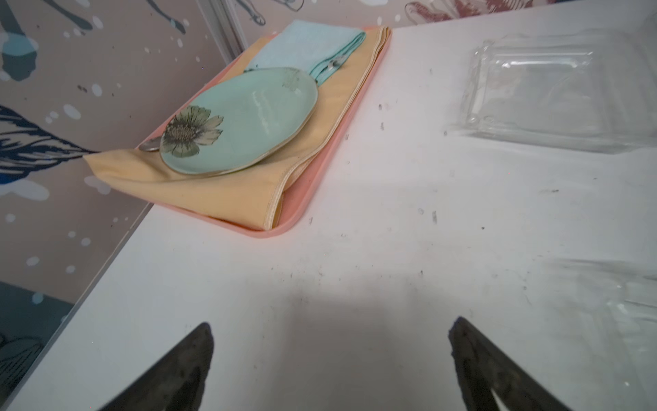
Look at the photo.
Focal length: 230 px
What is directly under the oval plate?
A yellow-orange cloth.

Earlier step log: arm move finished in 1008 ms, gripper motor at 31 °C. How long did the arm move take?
The arm move took 1008 ms.

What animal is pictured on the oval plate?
No animal; it's a flower.

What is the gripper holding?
Nothing.

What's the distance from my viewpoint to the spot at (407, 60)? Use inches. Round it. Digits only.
13

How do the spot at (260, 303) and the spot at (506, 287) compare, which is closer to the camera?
spot at (506, 287)

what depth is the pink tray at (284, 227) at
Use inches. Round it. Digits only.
8

